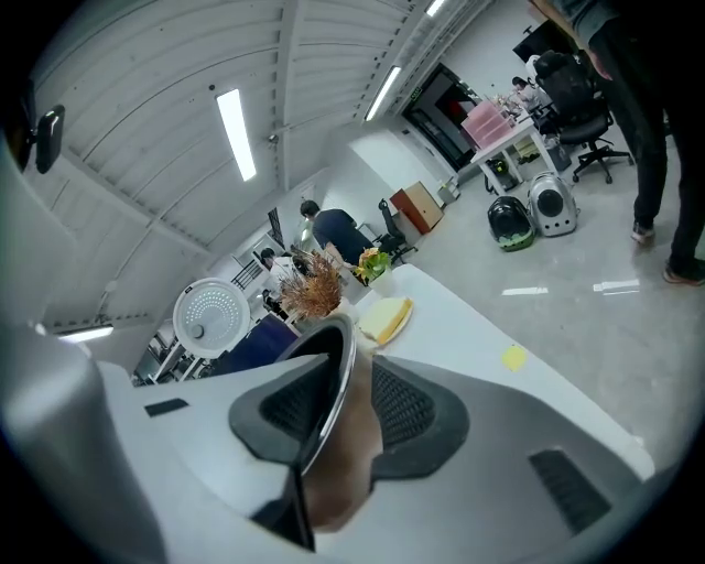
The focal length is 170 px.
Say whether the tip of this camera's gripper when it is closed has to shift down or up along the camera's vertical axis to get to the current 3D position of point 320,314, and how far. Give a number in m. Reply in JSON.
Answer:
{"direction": "down", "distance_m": 0.060}

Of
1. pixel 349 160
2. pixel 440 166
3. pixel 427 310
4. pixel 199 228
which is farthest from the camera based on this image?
pixel 440 166

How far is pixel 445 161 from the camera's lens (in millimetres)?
3544

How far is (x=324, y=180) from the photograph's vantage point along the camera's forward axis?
3834 millimetres

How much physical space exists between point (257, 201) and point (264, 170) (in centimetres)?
75.4

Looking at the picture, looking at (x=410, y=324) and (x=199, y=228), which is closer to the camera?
(x=410, y=324)

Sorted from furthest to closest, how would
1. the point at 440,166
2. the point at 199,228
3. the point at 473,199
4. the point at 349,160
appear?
the point at 440,166
the point at 349,160
the point at 473,199
the point at 199,228

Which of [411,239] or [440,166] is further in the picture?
[440,166]

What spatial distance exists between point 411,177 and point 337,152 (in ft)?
5.269

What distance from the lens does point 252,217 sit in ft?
9.561

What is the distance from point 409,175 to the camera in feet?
9.980

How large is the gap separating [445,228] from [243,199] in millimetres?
3533

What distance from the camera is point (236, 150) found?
1230 mm

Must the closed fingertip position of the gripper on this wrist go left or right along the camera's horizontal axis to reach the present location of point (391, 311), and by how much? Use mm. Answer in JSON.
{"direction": "right", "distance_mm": 89}

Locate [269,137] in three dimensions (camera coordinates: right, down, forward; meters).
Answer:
(-0.989, -1.658, 1.541)

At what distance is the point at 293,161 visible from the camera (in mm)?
2668

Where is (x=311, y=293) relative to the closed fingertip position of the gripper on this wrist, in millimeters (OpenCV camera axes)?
(-103, -1, 337)

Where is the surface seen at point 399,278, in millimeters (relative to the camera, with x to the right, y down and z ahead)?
(148, 11, 502)

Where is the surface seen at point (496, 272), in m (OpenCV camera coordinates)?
(1.195, -0.015, 1.116)

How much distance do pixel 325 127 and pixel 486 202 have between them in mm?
3000

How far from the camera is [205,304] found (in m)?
0.441

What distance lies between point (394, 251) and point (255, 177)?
2.737 metres

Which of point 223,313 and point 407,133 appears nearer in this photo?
point 223,313

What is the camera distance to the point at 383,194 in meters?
3.081

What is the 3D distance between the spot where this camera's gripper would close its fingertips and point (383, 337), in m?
0.208

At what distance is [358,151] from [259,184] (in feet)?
6.365

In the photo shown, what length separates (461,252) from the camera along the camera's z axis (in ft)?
5.619
